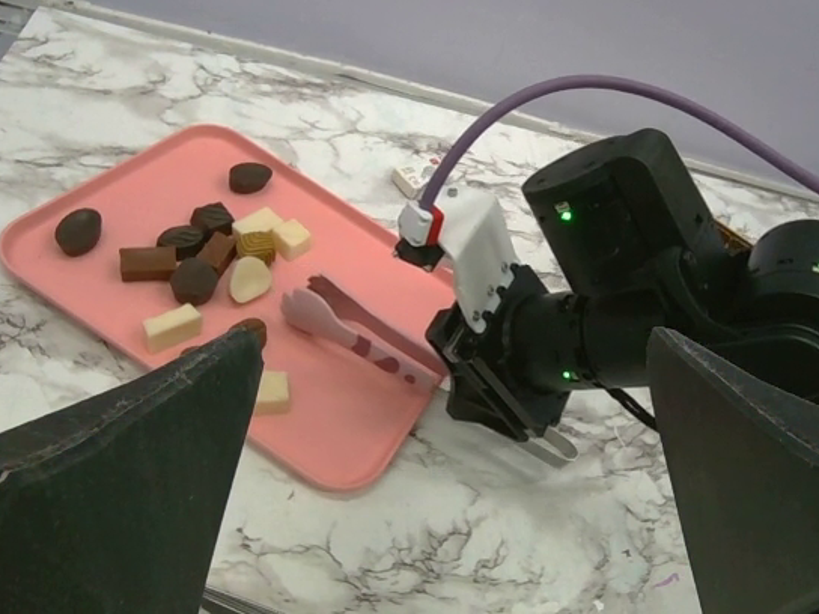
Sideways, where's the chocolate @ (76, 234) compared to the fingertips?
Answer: 27.3 cm to the left
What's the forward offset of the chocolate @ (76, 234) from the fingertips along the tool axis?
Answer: 22.3 cm
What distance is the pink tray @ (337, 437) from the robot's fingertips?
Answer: 32.3 cm
